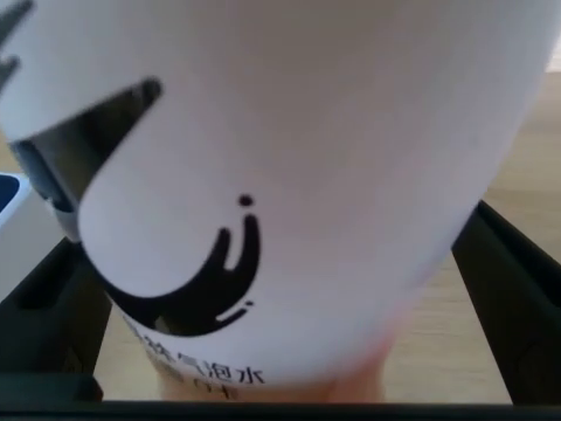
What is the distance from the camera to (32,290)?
75mm

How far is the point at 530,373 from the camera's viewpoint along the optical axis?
81 mm

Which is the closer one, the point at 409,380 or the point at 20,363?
the point at 20,363

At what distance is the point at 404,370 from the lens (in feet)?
0.534

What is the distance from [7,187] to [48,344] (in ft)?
0.344

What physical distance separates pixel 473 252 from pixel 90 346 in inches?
3.76

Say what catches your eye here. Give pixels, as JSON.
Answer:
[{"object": "drink bottle", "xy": [297, 152]}]

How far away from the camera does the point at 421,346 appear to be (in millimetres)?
171

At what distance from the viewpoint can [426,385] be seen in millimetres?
158

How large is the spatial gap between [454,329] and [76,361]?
6.30 inches

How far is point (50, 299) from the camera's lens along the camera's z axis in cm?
7.6

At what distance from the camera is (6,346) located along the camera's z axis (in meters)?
0.063

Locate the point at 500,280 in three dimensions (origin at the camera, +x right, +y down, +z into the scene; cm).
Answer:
(5.0, 1.6, 9.0)

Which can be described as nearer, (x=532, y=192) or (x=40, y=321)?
(x=40, y=321)

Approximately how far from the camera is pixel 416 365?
0.539 feet

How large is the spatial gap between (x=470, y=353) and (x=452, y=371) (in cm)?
1.3

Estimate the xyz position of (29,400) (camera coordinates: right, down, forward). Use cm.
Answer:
(-3.7, 2.8, 5.5)

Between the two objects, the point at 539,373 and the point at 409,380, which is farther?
the point at 409,380
